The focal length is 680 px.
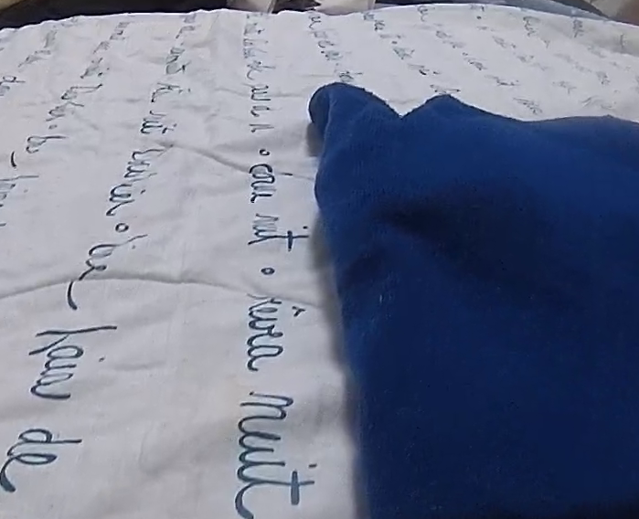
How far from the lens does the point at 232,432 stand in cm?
18.7

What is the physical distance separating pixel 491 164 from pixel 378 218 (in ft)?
0.18

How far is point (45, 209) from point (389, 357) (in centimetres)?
19.8

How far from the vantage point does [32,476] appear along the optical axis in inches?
6.58

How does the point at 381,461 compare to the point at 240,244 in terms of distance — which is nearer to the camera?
the point at 381,461

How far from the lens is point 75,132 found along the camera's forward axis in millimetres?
389

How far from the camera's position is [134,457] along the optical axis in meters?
0.18

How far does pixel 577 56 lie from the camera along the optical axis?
27.60 inches

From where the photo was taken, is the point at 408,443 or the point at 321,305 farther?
the point at 321,305

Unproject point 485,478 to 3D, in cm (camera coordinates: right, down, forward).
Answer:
(3.9, 4.9, 14.9)

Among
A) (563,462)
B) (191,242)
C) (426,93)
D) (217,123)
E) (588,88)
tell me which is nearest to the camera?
(563,462)

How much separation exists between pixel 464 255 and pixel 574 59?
0.56 metres

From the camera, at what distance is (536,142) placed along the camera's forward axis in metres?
0.29

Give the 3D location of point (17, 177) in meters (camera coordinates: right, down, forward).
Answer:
(-0.156, -0.048, 0.334)

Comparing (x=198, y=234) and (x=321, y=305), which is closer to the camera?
(x=321, y=305)

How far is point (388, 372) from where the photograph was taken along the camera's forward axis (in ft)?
0.58

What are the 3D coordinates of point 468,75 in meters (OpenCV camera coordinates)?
(0.127, -0.160, 0.561)

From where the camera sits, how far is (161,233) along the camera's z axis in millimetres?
285

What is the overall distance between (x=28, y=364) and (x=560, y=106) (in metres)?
0.45

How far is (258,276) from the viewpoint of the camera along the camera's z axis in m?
0.26

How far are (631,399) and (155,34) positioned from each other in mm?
572

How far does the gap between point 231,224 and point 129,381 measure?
0.11 metres

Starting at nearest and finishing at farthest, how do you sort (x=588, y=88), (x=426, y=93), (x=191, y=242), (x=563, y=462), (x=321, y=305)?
(x=563, y=462)
(x=321, y=305)
(x=191, y=242)
(x=426, y=93)
(x=588, y=88)
